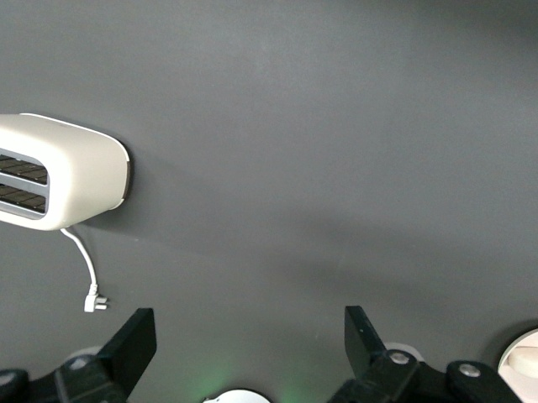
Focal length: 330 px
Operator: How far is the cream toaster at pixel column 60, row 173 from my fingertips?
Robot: Around 38.6 cm.
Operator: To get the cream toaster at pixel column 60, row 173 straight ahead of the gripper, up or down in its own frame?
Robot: Up.
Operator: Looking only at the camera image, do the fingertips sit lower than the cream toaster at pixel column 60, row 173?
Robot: Yes.
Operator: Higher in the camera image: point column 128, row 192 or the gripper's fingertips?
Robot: Point column 128, row 192.
